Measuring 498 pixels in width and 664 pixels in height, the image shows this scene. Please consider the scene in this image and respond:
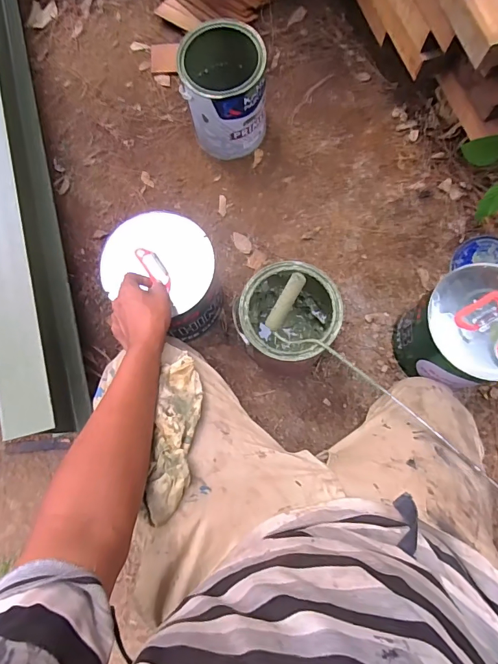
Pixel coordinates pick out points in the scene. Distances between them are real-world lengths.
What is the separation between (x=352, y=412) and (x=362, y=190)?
1.583ft

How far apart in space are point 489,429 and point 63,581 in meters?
0.78

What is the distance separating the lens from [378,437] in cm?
58.7

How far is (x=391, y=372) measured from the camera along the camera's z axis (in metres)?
0.80

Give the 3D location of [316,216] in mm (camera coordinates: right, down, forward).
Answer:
(146, -247, 865)

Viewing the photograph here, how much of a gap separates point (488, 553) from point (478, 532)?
0.02 metres

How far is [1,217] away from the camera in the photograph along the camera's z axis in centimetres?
65.7

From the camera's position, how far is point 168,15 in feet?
3.30

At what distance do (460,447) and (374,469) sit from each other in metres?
0.15

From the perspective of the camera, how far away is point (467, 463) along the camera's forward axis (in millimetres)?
551

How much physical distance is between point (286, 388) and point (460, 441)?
324mm

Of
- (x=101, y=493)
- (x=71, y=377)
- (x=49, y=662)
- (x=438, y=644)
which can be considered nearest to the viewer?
(x=49, y=662)

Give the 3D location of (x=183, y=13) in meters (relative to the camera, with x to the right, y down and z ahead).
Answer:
(-0.163, -0.793, 1.003)

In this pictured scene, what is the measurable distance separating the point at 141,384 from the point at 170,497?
0.13 metres

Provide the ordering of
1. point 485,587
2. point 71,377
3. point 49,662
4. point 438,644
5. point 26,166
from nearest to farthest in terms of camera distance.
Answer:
point 49,662
point 438,644
point 485,587
point 71,377
point 26,166

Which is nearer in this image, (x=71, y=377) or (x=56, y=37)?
(x=71, y=377)

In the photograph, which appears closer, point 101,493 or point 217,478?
point 101,493

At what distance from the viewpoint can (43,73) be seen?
3.213ft

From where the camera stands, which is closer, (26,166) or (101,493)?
(101,493)

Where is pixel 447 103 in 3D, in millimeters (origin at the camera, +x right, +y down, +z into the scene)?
(432, -498, 877)

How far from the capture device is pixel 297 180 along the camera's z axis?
90.1 centimetres

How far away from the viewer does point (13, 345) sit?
595mm

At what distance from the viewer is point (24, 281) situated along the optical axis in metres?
0.62
